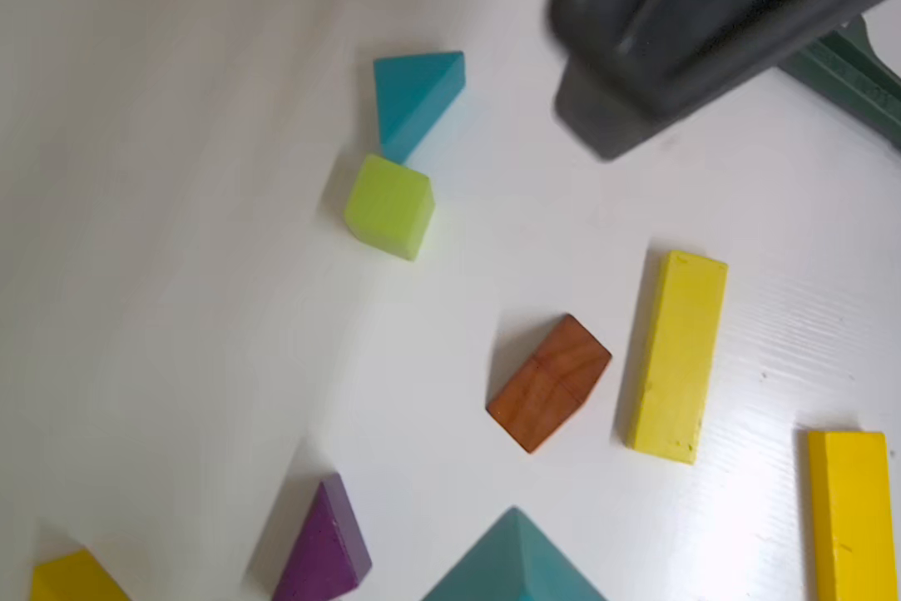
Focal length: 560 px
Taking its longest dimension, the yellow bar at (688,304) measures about 8.7 centimeters.
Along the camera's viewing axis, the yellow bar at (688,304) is 25.6 centimeters out.
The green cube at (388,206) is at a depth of 23.9 centimeters.
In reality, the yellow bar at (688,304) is 3.0 centimeters wide.
